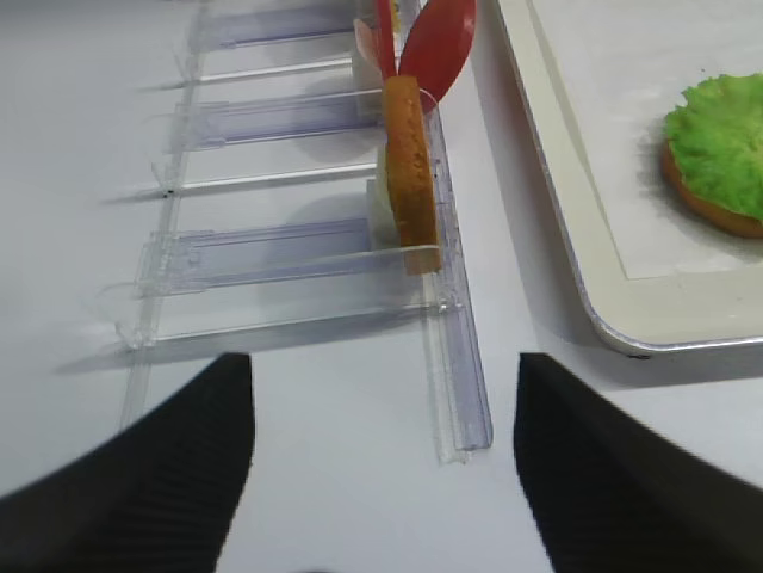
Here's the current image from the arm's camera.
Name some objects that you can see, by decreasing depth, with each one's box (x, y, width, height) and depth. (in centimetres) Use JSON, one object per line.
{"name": "green toy lettuce", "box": [664, 74, 99, 147], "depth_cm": 33.4}
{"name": "brown toy patty", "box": [662, 143, 101, 96], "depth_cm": 31.3}
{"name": "beige tray", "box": [497, 0, 266, 355], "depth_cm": 29.9}

